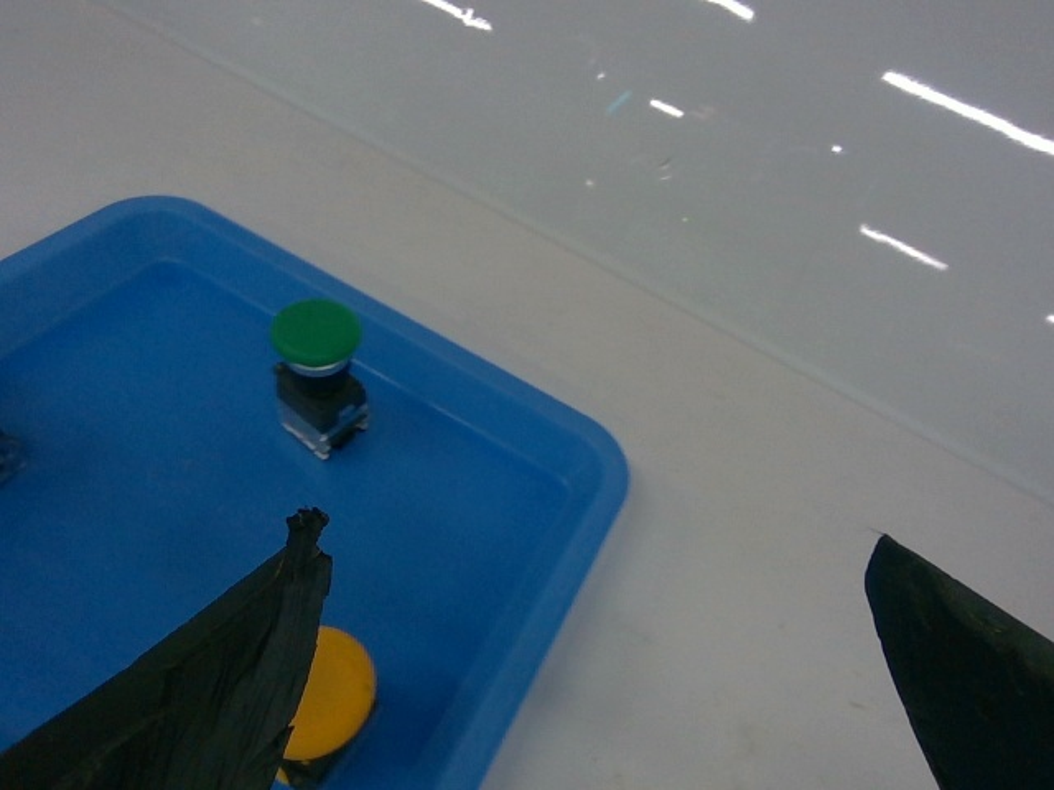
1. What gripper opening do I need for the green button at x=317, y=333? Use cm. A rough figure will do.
The span of the green button at x=317, y=333 from edge to edge is 4 centimetres.
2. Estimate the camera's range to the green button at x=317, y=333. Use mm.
The camera sees the green button at x=317, y=333 at a depth of 276 millimetres.
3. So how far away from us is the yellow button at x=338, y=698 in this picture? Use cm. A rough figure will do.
From where the picture was taken, the yellow button at x=338, y=698 is about 20 centimetres away.
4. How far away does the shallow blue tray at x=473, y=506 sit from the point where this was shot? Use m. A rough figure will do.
From where the picture was taken, the shallow blue tray at x=473, y=506 is about 0.33 metres away.
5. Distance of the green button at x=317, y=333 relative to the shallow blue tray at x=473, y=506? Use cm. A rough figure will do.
The distance separating the shallow blue tray at x=473, y=506 and the green button at x=317, y=333 is roughly 11 centimetres.
